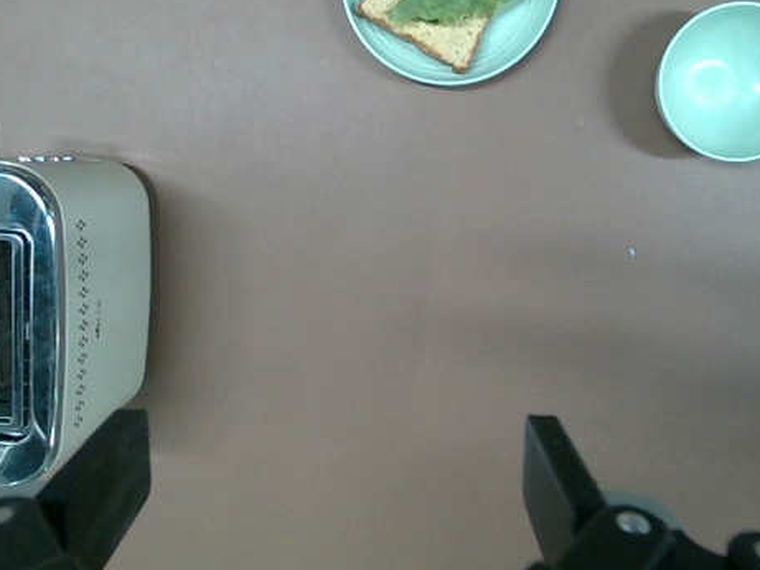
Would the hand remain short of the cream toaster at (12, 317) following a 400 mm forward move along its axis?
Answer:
no
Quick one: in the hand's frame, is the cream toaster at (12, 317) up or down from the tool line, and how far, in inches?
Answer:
down: 2.0 in
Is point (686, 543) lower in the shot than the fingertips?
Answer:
yes
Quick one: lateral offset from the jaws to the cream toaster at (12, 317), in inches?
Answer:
left: 10.7 in
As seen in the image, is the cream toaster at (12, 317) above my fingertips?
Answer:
yes
